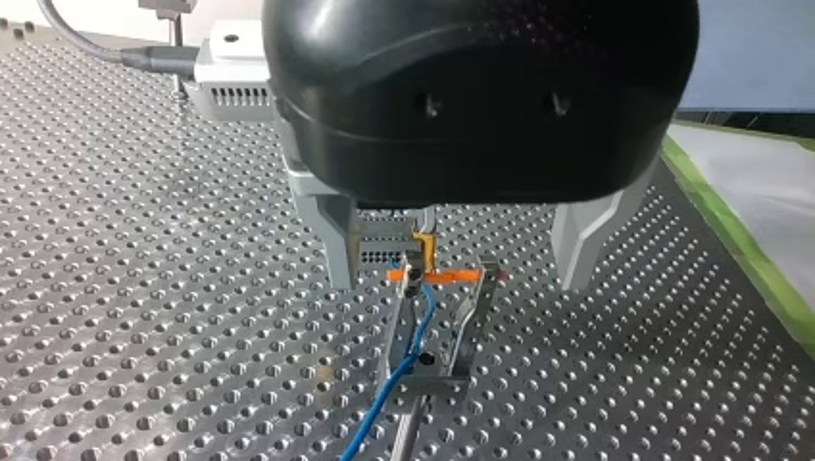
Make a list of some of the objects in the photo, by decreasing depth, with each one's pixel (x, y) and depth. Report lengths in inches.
1. metal clamp fixture: [441, 373], 7.9 in
2. orange plastic rod: [456, 275], 7.1 in

